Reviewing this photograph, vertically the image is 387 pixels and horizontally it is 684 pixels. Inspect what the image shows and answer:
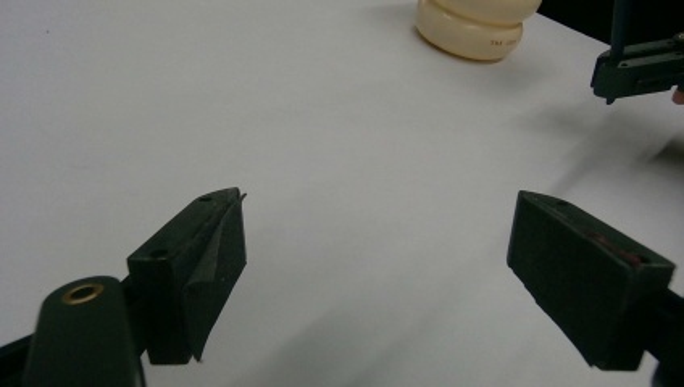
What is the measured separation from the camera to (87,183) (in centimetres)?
15.4

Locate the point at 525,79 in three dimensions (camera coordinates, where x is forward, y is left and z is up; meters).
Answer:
(0.317, -0.166, 0.104)

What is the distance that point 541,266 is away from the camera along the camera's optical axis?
0.277 ft

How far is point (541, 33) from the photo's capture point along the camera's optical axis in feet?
1.374

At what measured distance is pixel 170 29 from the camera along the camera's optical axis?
26.3cm

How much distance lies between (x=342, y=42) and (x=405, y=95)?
0.086 m

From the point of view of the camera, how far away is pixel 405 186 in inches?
7.54

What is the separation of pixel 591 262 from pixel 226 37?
0.279 m

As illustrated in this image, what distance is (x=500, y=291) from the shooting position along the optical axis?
156 mm

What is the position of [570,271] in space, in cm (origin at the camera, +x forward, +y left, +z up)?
(7.5, -4.9, -1.7)

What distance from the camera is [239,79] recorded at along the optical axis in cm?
23.4

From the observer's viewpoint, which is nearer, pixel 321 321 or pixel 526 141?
pixel 321 321

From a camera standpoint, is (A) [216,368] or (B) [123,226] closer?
(A) [216,368]

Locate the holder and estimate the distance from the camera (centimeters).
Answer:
(475, 26), 29.4 centimeters

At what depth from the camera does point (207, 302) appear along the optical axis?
0.072 meters

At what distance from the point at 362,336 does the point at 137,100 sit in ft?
0.584

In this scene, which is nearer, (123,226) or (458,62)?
(123,226)

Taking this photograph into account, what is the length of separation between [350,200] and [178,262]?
119 mm
